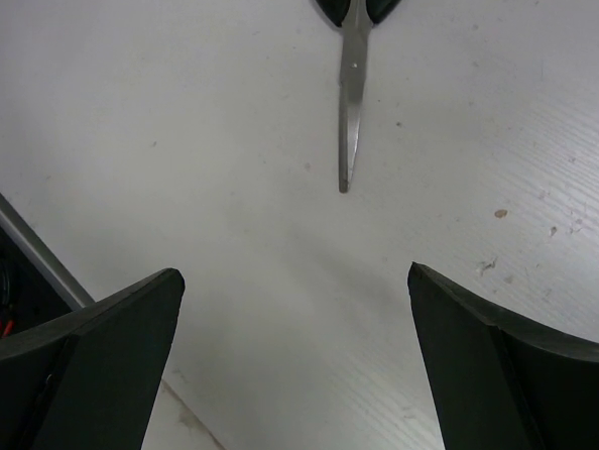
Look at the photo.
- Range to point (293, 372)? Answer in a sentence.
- From the look of it, point (293, 372) is 230 mm from the camera.
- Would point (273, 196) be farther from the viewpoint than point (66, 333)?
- yes
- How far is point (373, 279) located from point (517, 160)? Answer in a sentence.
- The Euclidean distance from point (373, 279) to point (517, 160) measures 95 mm.
